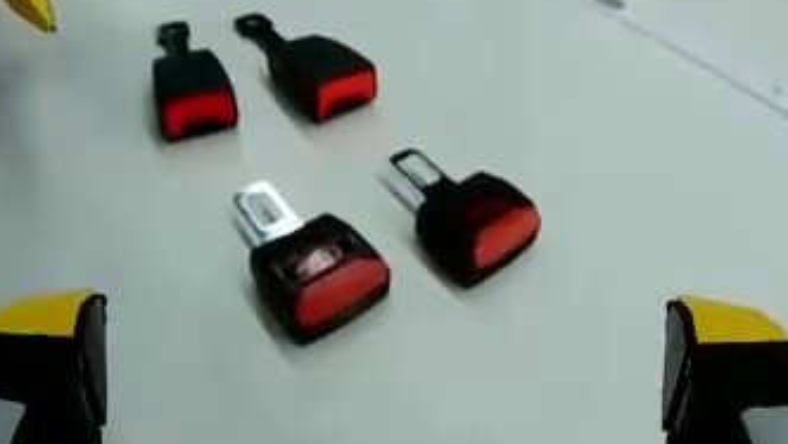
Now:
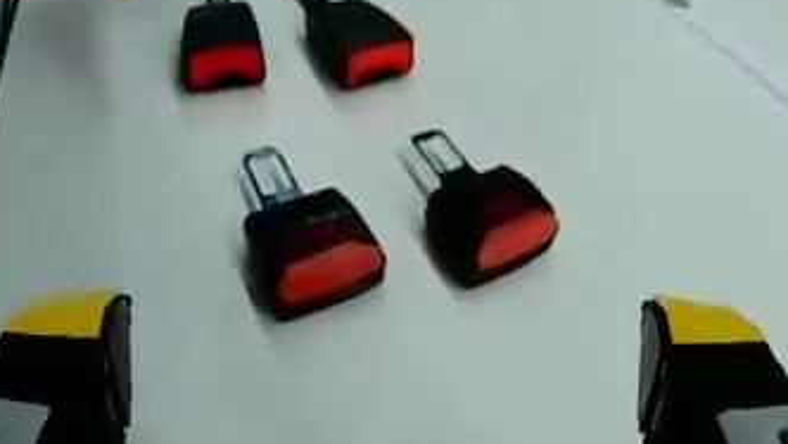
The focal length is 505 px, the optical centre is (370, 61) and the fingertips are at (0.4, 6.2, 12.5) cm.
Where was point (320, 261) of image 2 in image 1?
[329, 282]
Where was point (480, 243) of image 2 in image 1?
[473, 245]
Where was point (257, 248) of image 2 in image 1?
[264, 279]
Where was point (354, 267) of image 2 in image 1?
[362, 283]
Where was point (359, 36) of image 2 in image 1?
[323, 70]
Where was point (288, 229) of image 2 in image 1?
[291, 257]
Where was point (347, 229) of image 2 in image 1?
[350, 248]
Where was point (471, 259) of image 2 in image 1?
[466, 261]
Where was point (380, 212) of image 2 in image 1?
[375, 230]
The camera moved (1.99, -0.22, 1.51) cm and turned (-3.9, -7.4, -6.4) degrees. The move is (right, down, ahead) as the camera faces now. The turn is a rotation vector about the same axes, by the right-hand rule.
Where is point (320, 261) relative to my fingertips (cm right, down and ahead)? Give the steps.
Match in image 1: (329, 282)
Lens distortion: large, but it has little effect on this depth
With the camera's turn undone = (329, 282) rotated by (3.9, 7.4, 6.4) degrees = (373, 239)
Parallax in x = 373 - 320 = 53 px
Pixels from centre = 373 - 370 = 3 px
Depth = (focal length * move right - pixels from centre * move ahead) / parallax = (505 * 1.99 - 3 * 1.51) / 53 = (1004.95 - 4.53) / 53 = 1000.42 / 53 = 18.9 cm
Right of the camera ~ -2.0 cm
Down from the camera ~ 7.9 cm
From the fingertips = (right, down, depth) - fingertips = (-2.0, 7.9, 18.9) - (0.4, 6.2, 12.5) = (-2.4, 1.7, 6.4) cm
Between the fingers? no
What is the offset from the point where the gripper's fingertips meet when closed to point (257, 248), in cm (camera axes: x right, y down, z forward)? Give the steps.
Match in image 1: (264, 279)
Lens distortion: large, but it has little effect on this depth
With the camera's turn undone = (264, 279) rotated by (3.9, 7.4, 6.4) degrees = (312, 226)
Parallax in x = 312 - 257 = 55 px
Pixels from centre = 312 - 370 = -58 px
Depth = (focal length * move right - pixels from centre * move ahead) / parallax = (505 * 1.99 - (-58) * 1.51) / 55 = (1004.95 - (-87.58)) / 55 = 1092.53 / 55 = 19.9 cm
Right of the camera ~ -4.7 cm
Down from the camera ~ 7.8 cm
From the fingertips = (right, down, depth) - fingertips = (-4.7, 7.8, 19.9) - (0.4, 6.2, 12.5) = (-5.1, 1.6, 7.4) cm
Between the fingers? no
